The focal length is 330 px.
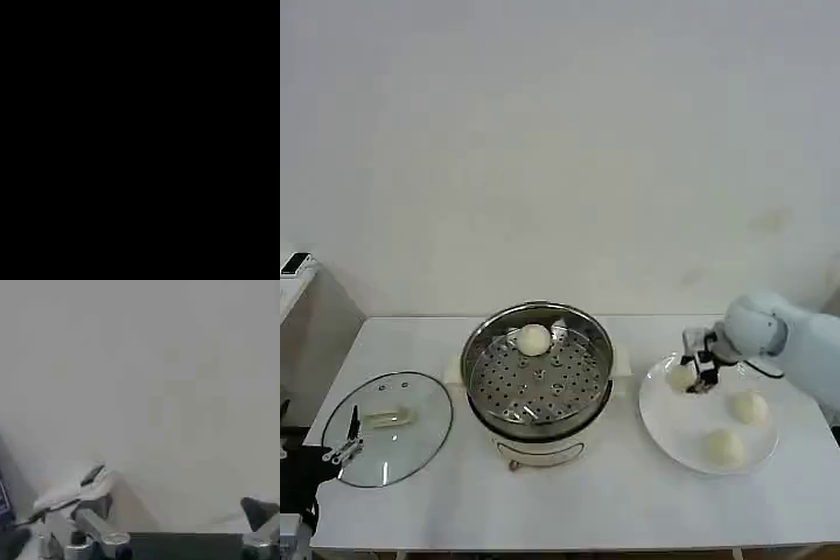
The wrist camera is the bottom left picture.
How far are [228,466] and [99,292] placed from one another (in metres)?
0.450

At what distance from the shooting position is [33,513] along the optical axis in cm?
74.3

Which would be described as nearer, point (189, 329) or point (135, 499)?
point (189, 329)

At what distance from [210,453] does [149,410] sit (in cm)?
15.8

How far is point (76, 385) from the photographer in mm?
751

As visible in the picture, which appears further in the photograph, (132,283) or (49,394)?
(49,394)

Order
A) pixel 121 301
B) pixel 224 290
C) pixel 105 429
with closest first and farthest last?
pixel 224 290 → pixel 121 301 → pixel 105 429

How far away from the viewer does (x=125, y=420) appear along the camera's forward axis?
2.410 ft

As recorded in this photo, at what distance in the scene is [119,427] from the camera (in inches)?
29.24

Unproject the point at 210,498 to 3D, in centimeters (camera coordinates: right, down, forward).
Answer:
(15.6, 17.3, 71.9)

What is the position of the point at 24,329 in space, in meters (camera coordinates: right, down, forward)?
(-0.255, -0.201, 0.760)

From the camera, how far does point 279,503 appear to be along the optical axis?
675 millimetres

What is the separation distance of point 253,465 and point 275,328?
27.6cm

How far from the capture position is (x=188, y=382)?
677 millimetres

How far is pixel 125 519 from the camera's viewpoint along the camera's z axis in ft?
2.565

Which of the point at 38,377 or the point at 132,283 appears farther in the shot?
the point at 38,377

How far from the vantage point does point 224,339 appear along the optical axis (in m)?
0.638

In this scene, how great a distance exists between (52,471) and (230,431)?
43.3cm

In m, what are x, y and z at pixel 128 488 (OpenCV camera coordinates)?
(-0.026, 0.158, 0.770)

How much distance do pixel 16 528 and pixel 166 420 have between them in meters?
0.364

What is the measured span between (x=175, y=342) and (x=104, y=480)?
0.328 m

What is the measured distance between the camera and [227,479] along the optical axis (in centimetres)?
69.8

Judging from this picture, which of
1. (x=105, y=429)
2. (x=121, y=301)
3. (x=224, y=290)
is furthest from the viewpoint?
(x=105, y=429)
